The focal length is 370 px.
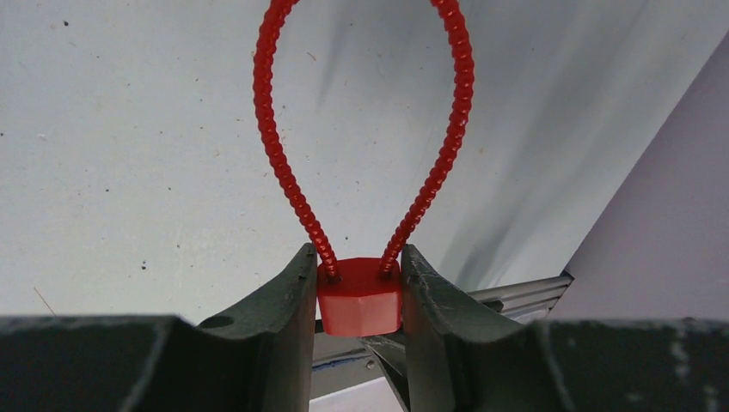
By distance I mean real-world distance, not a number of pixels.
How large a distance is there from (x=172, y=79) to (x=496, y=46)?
0.786ft

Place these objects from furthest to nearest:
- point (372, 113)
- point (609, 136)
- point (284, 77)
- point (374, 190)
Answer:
point (609, 136) > point (374, 190) > point (372, 113) > point (284, 77)

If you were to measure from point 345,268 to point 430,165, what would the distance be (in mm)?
208

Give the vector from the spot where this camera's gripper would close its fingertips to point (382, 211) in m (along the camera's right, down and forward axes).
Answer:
(0.016, -0.014, 0.185)

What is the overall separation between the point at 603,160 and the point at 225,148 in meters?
0.490

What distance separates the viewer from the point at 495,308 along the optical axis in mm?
555

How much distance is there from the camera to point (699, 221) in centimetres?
53.5

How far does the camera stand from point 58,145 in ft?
0.613

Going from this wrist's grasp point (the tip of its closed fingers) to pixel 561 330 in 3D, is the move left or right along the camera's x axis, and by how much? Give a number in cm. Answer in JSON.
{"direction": "right", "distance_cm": 2.0}

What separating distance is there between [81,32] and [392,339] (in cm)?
20.7

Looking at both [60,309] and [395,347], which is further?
[60,309]

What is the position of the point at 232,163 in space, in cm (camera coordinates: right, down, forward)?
(-8.7, -2.8, 23.9)

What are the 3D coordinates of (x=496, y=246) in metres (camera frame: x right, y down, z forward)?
(0.167, 0.052, 0.477)

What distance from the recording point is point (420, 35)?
0.257 m

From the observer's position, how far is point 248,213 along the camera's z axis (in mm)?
265

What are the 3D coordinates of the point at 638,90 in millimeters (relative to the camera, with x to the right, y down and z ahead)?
(330, -142, 446)

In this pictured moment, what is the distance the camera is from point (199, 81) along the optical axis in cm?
20.4

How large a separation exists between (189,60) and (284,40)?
5.4 centimetres

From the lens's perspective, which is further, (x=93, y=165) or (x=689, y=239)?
(x=689, y=239)

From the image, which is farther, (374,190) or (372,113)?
(374,190)

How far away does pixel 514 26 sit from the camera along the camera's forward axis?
295 mm

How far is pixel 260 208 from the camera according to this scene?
0.879 feet

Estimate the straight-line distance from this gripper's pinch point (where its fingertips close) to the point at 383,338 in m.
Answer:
0.061

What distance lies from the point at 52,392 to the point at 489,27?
319mm

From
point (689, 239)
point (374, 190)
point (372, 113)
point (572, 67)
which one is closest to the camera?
point (372, 113)

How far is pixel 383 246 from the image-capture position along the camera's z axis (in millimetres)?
363

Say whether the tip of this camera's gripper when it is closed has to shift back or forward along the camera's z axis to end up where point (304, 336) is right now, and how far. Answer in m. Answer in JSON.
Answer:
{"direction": "back", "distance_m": 0.048}
